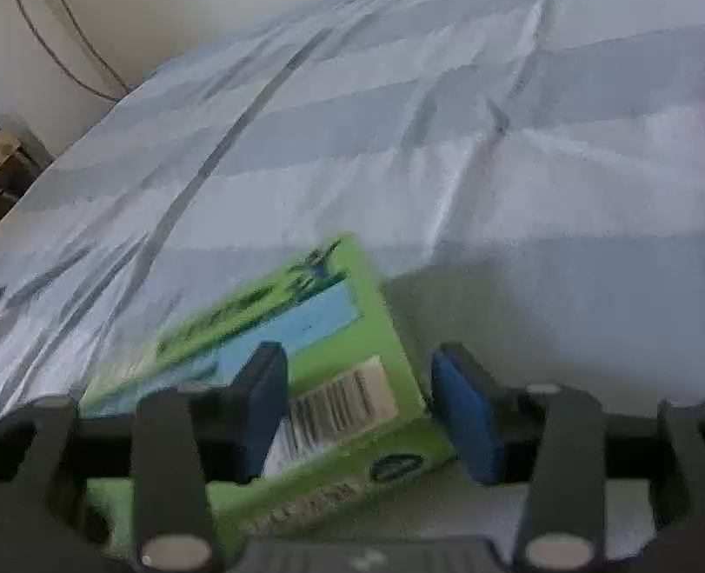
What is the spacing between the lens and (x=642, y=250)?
192mm

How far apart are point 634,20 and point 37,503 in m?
0.34

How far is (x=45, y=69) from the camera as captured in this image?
85.9 centimetres

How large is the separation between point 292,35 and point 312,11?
0.04m

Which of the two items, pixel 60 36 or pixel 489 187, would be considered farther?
pixel 60 36

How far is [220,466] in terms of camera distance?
9.8cm

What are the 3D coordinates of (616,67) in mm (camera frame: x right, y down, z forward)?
(125, -101, 274)

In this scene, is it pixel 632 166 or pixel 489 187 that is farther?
pixel 489 187

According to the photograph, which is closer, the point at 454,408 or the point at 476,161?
the point at 454,408

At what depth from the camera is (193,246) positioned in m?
0.36

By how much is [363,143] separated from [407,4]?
0.23 metres

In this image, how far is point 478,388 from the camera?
4.34 inches

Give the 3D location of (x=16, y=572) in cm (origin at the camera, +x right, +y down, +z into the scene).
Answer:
(-3.2, 2.9, 5.3)

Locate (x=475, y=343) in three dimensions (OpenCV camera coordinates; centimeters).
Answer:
(3.9, 1.9, 20.5)

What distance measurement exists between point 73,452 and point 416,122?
286mm

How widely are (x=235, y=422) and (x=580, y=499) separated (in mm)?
56

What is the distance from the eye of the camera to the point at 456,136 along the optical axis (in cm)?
30.2

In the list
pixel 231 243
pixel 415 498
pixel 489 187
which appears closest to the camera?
pixel 415 498

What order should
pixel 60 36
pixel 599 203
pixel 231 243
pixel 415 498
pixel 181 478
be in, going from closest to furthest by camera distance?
pixel 181 478 < pixel 415 498 < pixel 599 203 < pixel 231 243 < pixel 60 36

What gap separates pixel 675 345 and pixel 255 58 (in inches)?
21.57

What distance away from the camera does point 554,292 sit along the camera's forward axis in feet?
0.66

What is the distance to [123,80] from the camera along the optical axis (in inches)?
34.96

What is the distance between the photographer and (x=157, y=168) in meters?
0.51
